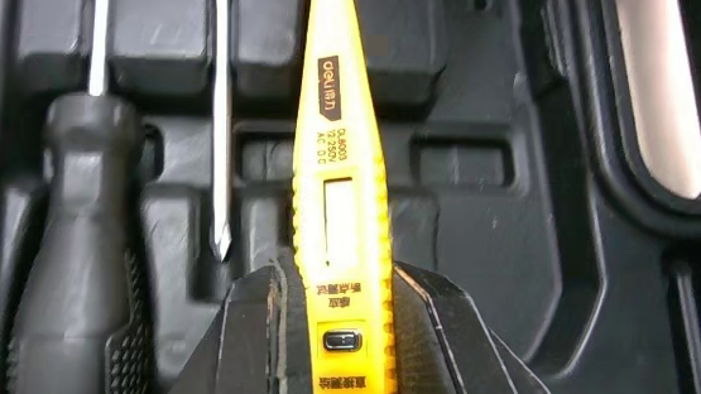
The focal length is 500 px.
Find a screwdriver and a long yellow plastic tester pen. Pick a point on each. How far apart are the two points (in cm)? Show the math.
Screwdriver: pixel (77, 364), depth ≈ 9.6 cm
Long yellow plastic tester pen: pixel (339, 168), depth ≈ 10.0 cm
Gap across the image ≈ 6.4 cm
Depth gap = 10.0 − 9.6 = 0.4 cm
Total distance = √(gap across the image² + depth gap²) = √(6.4² + 0.4²) = 6.4 cm
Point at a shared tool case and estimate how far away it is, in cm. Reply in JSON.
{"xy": [518, 195], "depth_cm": 12.6}
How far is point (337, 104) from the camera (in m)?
0.104
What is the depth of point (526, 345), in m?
0.117
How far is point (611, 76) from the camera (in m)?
0.125
